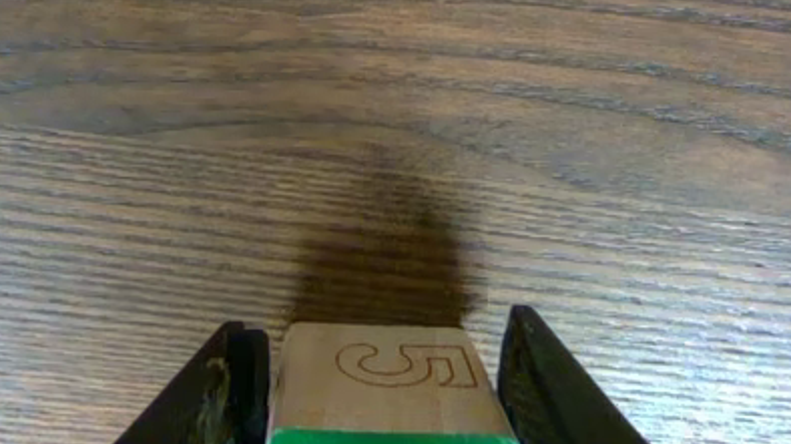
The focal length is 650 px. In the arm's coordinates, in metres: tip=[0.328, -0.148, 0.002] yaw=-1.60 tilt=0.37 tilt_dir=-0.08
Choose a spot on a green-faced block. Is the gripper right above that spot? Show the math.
Green-faced block: pixel (388, 406)
Spot straight below the gripper: (353, 357)
Gap right in the picture: about 0.004 m
Gap up in the picture: about 0.000 m
Picture right, in the arm's axes = (cos(yaw), sin(yaw)) = (cos(-1.60), sin(-1.60)) = (-0.029, -1.000)
Picture up, in the arm's axes = (-sin(yaw), cos(yaw)) = (1.000, -0.029)
Move = gap right * picture right + gap up * picture up = 0.004 * (-0.029, -1.000) + 0.000 * (1.000, -0.029) = (0.000, -0.004) m
Goal = tip + move = (0.328, -0.148) + (0.000, -0.004) = (0.328, -0.152) m
Distance to move = sqrt(0.000^2 + (-0.004)^2) = 0.004 m
Lined up (within 0.02 m)? 0.004 < 0.02, so yes
